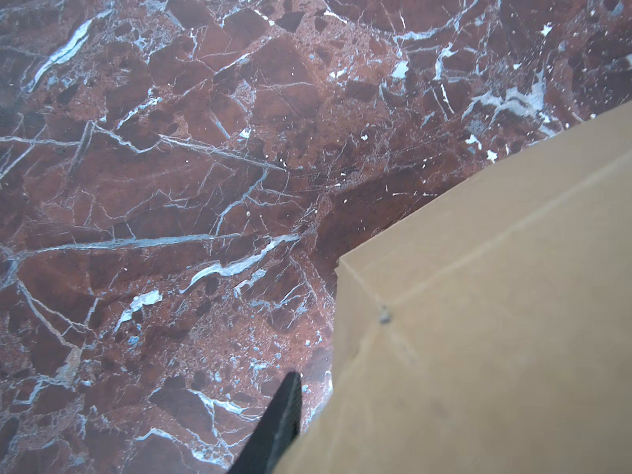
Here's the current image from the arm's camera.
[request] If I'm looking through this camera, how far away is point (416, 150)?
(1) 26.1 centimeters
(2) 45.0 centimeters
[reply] (1) 26.1 centimeters
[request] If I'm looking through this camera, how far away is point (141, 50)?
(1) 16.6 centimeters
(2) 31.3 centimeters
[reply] (2) 31.3 centimeters
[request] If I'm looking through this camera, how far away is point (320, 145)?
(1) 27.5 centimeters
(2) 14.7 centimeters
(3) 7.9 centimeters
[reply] (1) 27.5 centimeters
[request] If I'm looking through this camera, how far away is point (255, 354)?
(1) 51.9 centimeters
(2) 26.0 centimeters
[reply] (2) 26.0 centimeters
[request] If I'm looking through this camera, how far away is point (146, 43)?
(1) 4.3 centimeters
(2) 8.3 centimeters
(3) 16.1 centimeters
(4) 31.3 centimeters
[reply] (4) 31.3 centimeters
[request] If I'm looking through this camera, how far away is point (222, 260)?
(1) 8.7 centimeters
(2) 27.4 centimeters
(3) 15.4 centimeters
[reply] (2) 27.4 centimeters
